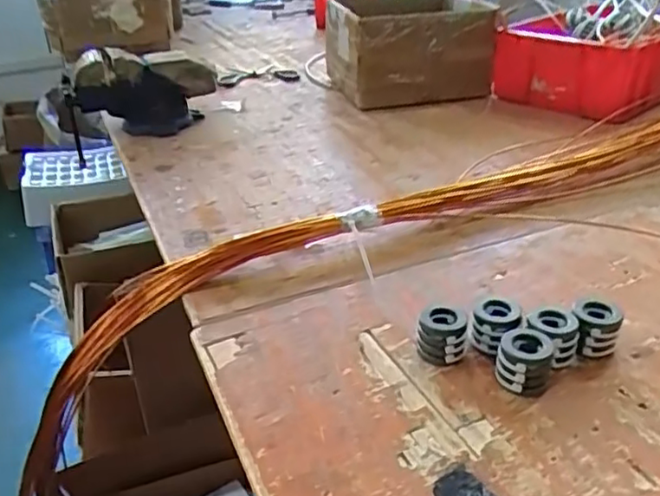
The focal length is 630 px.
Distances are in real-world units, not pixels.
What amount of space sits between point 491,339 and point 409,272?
19.0 centimetres

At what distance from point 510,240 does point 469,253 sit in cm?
7.2

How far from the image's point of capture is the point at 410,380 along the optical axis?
23.74 inches

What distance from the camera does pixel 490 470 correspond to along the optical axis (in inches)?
19.85

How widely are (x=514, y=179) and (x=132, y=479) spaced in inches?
30.25

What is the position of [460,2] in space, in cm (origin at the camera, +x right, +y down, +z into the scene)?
(33.4, -63.0, 161.1)

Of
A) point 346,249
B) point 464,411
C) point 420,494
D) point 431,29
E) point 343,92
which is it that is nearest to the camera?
point 420,494

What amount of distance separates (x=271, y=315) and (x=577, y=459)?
344mm

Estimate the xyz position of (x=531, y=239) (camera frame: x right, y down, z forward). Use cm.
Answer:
(27.1, -1.1, 84.5)

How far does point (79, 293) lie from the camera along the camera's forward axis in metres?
1.259

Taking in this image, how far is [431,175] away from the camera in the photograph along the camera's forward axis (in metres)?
1.074

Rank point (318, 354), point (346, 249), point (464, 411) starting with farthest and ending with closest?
point (346, 249)
point (318, 354)
point (464, 411)

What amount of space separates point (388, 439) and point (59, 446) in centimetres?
56.8

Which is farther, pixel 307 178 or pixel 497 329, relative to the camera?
pixel 307 178

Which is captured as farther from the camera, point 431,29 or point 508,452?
point 431,29

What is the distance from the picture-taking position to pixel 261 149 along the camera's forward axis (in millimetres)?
1246

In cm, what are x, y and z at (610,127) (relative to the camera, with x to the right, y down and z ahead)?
(54.4, -23.3, 122.0)

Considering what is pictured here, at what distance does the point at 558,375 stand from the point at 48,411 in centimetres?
65.0

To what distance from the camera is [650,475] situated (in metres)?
0.497

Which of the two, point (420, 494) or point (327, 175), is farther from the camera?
point (327, 175)

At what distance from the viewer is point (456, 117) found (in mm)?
1346

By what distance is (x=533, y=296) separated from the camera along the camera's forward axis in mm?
737

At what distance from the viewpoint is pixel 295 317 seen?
0.699 metres
